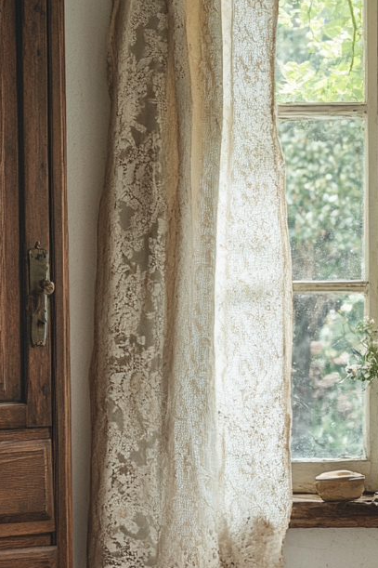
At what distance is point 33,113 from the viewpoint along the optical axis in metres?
2.38

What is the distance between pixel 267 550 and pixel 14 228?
3.48 feet

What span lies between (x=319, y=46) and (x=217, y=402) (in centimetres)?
106

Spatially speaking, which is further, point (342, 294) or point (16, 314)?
point (342, 294)

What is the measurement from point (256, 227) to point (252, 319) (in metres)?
0.24

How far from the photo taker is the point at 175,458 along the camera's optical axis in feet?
8.51

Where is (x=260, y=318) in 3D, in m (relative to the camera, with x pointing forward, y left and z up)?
(2.72, -0.19, -0.09)

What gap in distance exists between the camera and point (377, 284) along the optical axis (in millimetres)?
2954

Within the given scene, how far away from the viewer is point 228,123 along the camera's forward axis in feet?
9.12

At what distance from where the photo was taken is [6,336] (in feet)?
7.58

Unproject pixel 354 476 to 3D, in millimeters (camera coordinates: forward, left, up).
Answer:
(2748, -449, -521)

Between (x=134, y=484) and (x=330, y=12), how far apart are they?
4.73ft

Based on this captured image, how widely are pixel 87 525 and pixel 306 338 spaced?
823 millimetres

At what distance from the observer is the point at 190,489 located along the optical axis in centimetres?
258

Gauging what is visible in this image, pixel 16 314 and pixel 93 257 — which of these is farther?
pixel 93 257

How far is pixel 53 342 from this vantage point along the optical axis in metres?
2.36

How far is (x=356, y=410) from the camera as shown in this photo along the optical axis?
9.63 ft

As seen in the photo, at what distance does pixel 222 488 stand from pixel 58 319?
684mm

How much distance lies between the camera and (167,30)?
2.75 m

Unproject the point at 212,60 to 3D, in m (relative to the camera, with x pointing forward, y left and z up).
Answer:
(2.71, -0.06, 0.56)
